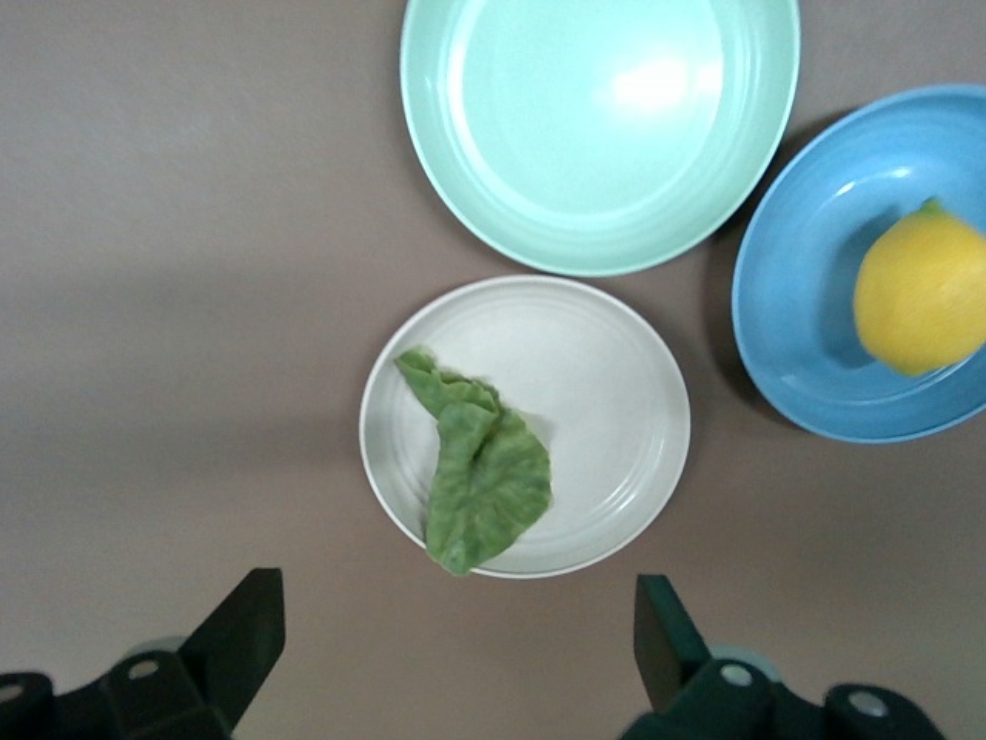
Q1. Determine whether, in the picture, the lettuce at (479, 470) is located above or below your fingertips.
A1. Above.

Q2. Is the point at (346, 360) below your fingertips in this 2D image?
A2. No.

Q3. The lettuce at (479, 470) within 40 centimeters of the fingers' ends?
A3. Yes.

